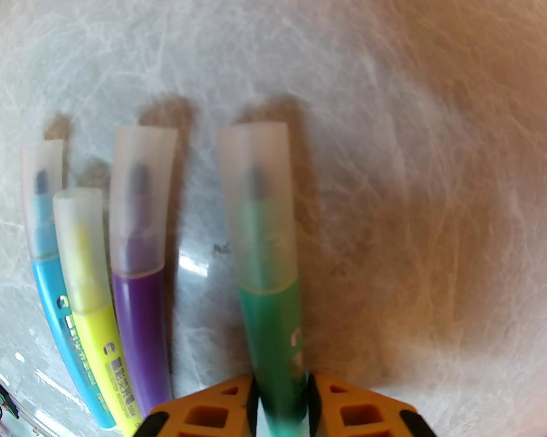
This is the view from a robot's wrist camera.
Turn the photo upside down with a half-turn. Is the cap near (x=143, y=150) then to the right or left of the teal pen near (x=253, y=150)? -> right
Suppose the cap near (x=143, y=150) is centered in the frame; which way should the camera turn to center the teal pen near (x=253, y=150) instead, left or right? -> right
